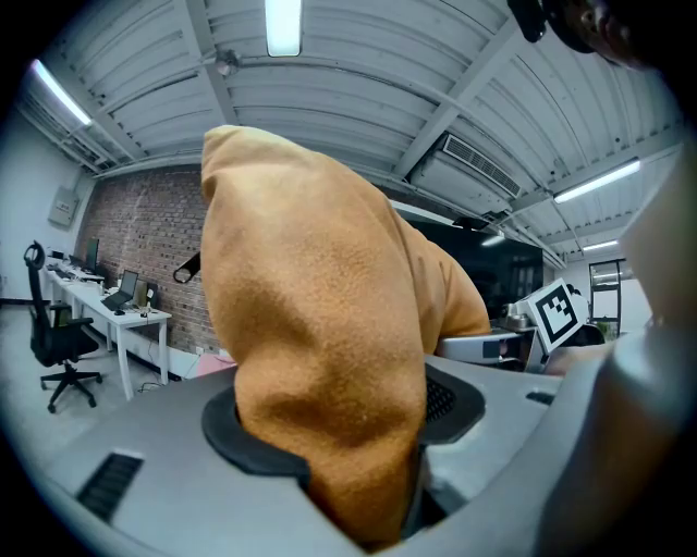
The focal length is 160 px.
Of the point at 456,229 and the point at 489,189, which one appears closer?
the point at 456,229

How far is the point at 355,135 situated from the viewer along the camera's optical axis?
4.975 ft

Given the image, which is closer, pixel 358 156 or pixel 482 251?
pixel 482 251

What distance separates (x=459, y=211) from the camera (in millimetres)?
1985

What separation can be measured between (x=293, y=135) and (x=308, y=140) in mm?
192

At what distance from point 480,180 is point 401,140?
3.469 ft

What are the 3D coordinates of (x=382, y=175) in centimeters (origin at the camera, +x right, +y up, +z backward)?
(39.0, 114.9, -167.7)

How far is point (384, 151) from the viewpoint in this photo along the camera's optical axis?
1699 millimetres

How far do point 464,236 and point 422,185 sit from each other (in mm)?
1195

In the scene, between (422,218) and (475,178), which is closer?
(422,218)

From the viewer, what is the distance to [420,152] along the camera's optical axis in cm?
142.0

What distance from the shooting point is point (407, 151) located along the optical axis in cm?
159.5

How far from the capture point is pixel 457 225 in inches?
42.47

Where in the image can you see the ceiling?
(359, 87)

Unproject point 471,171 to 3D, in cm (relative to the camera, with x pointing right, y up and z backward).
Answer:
(138.2, 119.1, -141.2)

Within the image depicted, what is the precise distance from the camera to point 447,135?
1.132 meters

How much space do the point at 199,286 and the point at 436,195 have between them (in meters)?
2.928

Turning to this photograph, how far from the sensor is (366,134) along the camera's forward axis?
4.874 ft
